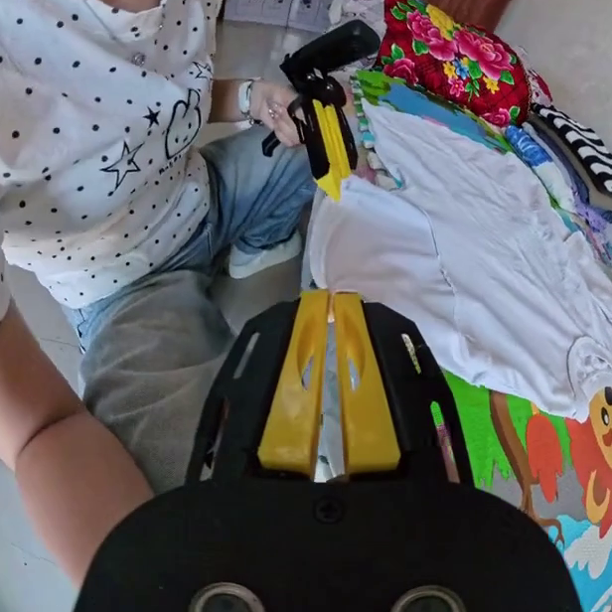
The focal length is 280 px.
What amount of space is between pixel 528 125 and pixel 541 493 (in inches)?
53.98

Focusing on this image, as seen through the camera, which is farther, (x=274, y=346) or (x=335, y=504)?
(x=274, y=346)

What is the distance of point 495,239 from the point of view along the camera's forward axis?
1.514 feet

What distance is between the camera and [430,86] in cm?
89.3

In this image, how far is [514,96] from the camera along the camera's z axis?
0.877 metres

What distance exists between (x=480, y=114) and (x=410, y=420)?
1515mm

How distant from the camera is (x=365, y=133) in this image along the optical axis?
1.916ft

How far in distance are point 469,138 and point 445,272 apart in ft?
2.499

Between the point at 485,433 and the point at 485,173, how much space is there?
2.306 ft

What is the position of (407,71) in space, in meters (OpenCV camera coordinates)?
(0.396, -0.957, 0.843)

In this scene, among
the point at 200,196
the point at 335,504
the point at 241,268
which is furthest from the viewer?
the point at 241,268

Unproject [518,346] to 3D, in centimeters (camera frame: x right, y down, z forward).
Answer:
(31.9, 6.4, 34.5)

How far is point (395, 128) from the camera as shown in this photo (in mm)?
631

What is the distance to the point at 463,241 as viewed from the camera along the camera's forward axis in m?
0.430

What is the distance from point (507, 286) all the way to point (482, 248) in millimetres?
83

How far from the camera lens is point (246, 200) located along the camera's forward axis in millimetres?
702

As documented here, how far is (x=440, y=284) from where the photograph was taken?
0.359 m

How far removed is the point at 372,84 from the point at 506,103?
0.757 metres

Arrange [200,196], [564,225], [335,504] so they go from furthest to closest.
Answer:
[564,225] > [200,196] > [335,504]

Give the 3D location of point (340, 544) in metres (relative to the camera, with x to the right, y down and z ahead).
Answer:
(0.005, 0.044, 0.040)

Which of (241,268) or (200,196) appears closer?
(200,196)

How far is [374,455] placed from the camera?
0.061 metres
